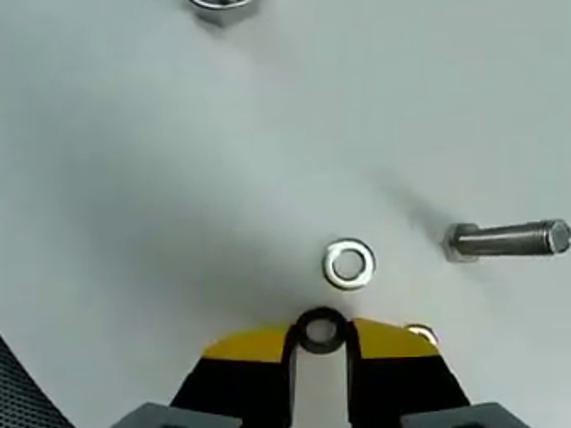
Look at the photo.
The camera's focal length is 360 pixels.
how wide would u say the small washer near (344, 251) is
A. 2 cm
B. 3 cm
A. 2 cm
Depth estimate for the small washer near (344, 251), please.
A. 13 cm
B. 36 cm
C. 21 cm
A. 13 cm
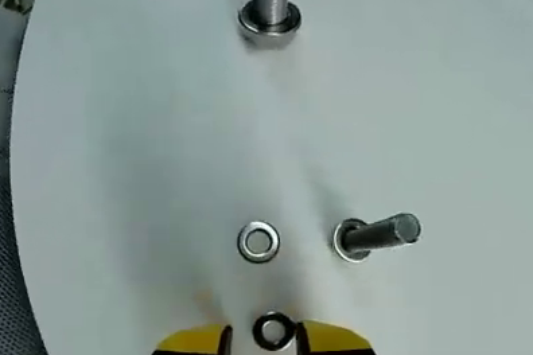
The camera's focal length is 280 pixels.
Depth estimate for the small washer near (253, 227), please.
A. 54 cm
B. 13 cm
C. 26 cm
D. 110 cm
B. 13 cm
